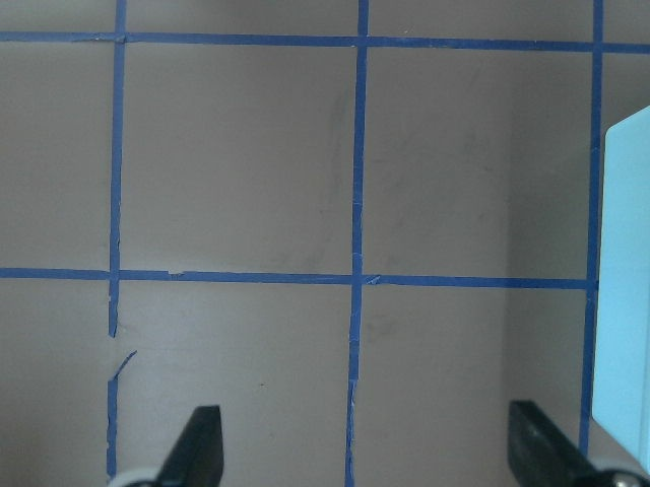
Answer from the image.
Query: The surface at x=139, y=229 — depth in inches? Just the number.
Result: 18.8
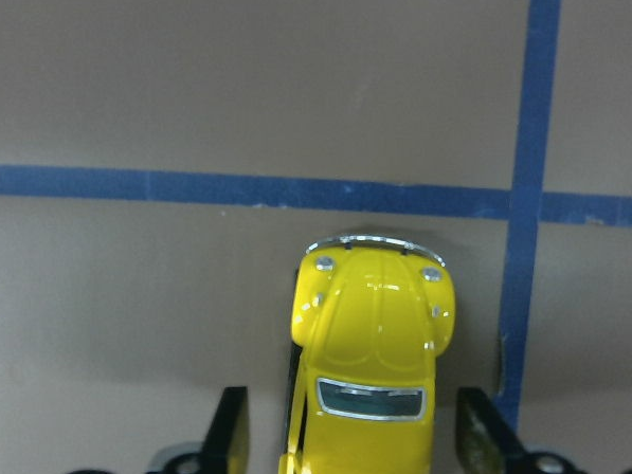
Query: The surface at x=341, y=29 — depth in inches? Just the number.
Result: 6.2
